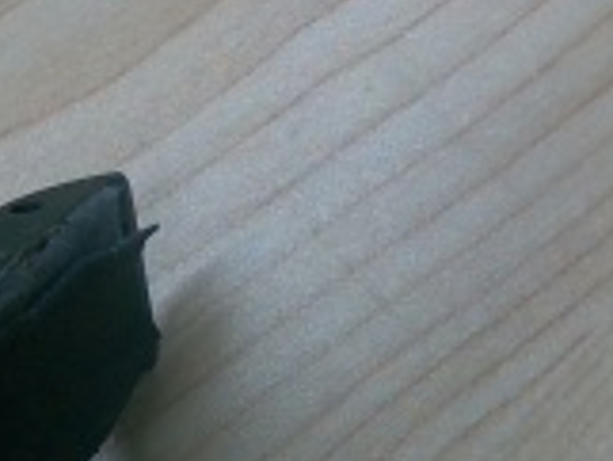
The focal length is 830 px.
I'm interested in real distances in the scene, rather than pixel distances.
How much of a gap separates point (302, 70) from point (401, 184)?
0.072ft

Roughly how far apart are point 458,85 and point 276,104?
2.4 centimetres

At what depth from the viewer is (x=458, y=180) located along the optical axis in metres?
0.103

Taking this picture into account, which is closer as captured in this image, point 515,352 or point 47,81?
point 515,352

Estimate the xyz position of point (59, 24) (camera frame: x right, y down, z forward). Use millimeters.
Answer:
(-33, -29, 124)

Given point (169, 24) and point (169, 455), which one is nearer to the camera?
point (169, 455)

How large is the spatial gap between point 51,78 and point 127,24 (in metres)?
0.012

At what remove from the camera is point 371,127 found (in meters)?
0.109

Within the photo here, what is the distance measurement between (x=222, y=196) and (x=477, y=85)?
36mm

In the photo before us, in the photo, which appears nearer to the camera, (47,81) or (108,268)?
(108,268)

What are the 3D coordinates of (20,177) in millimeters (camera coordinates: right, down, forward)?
(-35, -7, 116)

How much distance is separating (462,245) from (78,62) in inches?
2.31

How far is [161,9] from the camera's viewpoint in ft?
0.399

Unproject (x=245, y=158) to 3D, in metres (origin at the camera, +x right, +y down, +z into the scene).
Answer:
(-0.007, -0.009, 0.110)

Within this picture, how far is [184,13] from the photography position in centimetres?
12.1

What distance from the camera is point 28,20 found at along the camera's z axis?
125 millimetres

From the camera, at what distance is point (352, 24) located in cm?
11.5

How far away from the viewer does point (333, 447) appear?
0.094m

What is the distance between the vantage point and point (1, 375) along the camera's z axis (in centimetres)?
7.1

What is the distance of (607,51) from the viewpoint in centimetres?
10.6
